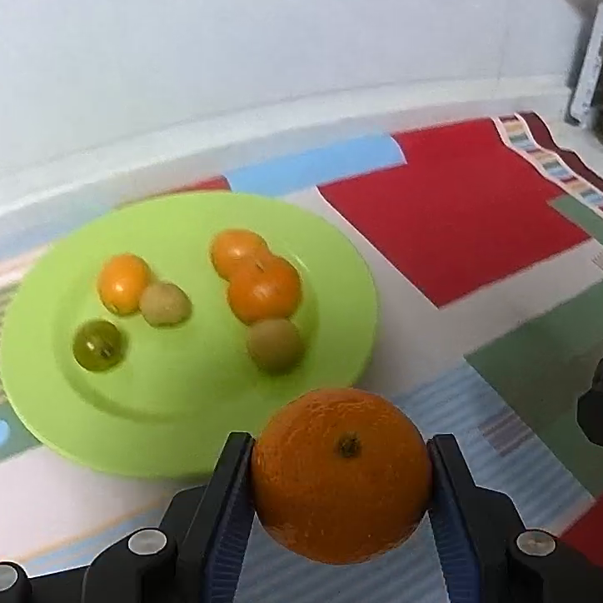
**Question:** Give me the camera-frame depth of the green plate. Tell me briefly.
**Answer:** Roughly 0.237 metres.

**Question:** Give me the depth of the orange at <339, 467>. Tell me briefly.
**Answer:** Roughly 0.096 metres.

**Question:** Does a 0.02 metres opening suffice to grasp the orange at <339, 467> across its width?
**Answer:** no

